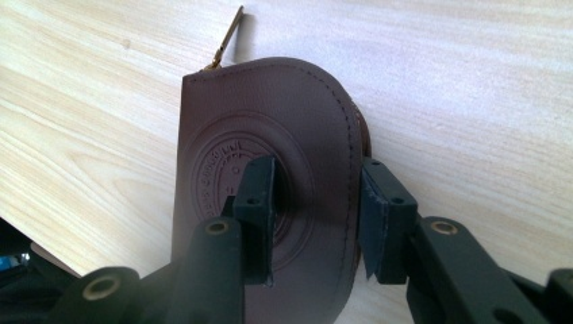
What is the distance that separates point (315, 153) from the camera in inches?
3.54

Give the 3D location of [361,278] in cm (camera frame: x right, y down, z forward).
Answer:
(3.4, 5.2, 13.0)

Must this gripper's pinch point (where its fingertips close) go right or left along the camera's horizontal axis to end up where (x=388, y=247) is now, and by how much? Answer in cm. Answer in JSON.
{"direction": "right", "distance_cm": 1.7}

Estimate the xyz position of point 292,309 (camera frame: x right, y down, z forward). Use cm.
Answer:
(0.2, 4.8, 9.4)

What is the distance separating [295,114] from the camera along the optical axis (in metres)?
0.09

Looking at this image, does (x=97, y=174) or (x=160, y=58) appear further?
(x=97, y=174)

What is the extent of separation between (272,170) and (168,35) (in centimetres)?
11.6

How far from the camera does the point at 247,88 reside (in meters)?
0.10

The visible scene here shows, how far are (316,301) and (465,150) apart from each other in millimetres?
80

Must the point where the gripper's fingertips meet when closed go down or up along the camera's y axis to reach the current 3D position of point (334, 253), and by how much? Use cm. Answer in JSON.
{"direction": "down", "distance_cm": 1.9}

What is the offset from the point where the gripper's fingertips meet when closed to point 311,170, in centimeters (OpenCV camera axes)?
(-0.1, -0.6, -2.2)

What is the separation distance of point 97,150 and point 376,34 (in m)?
0.17

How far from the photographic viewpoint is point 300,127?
91 millimetres

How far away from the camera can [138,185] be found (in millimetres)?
172

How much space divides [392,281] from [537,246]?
72 mm

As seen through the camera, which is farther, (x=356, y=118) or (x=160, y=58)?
(x=160, y=58)

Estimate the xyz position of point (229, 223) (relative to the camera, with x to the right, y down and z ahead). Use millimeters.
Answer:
(-14, 15, 71)

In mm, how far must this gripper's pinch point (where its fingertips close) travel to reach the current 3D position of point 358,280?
54

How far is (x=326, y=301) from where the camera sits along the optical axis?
9.1 centimetres

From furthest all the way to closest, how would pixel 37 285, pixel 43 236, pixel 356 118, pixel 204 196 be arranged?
pixel 37 285, pixel 43 236, pixel 204 196, pixel 356 118

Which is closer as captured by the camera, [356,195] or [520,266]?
[356,195]

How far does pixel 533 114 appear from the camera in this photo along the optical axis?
0.345ft

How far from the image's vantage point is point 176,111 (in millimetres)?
159

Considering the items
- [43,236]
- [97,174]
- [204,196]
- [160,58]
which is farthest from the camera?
[43,236]

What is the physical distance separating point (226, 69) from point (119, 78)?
107mm

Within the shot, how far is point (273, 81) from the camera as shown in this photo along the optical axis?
0.308ft

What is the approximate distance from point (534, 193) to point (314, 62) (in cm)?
10.0
